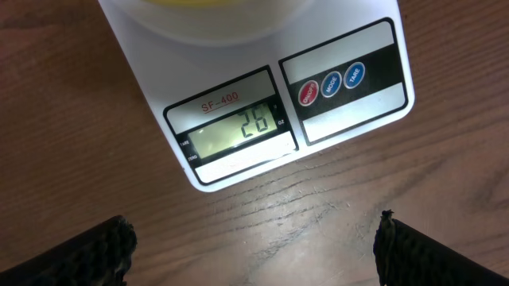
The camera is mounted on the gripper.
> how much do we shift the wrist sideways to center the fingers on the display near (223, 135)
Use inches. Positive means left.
0.8
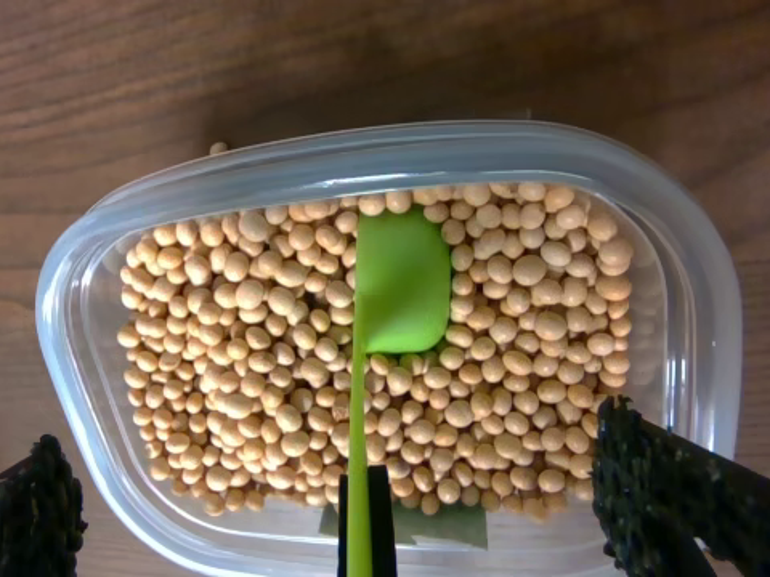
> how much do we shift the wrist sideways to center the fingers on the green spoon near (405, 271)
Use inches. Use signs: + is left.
-0.9
